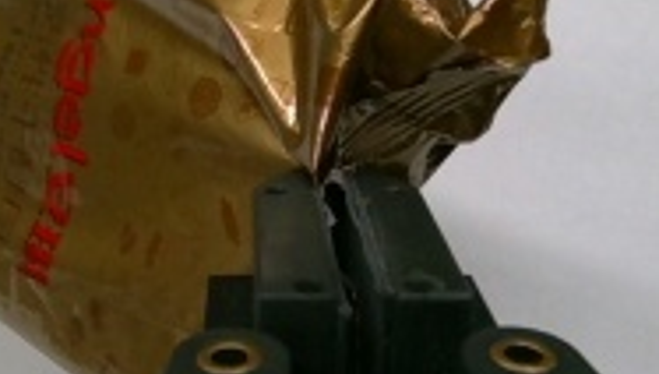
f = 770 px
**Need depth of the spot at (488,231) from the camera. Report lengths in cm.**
20.5 centimetres.

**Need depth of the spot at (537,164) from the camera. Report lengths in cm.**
22.2 centimetres.

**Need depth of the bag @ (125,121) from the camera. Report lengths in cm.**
13.3 centimetres.

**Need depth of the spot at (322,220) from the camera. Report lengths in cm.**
9.3 centimetres.

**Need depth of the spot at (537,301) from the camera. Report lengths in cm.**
18.9 centimetres.

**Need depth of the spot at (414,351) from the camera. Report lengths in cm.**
7.7 centimetres.

